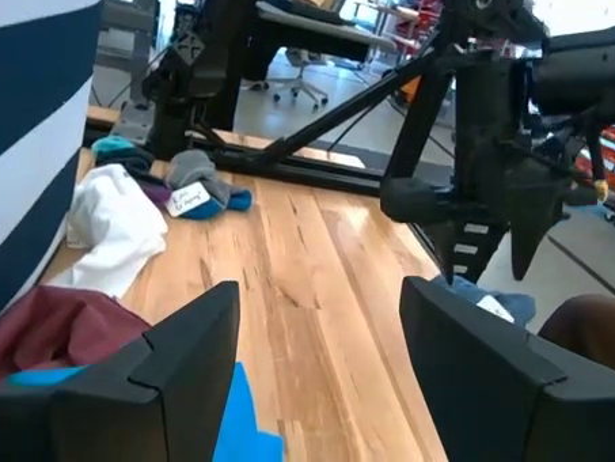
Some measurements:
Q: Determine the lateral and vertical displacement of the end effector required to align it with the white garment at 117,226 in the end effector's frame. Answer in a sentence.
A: In the gripper frame, pointing the fingers straight at the white garment at 117,226 calls for a shift of 161 millimetres to the left and 81 millimetres down.
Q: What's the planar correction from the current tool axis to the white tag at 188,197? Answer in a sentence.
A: The in-plane displacement from the gripper axis to the white tag at 188,197 amounts to 128 millimetres to the left and 96 millimetres down.
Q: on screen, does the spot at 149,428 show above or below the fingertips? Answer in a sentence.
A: In the frame, the spot at 149,428 is below the fingertips.
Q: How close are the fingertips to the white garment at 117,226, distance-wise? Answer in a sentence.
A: The distance separating the white garment at 117,226 from the fingertips is 324 millimetres.
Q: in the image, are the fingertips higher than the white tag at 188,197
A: No.
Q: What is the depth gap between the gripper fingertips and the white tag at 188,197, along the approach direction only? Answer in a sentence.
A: Projected onto the approach axis, the distance from the fingertips to the white tag at 188,197 comes to 405 millimetres.
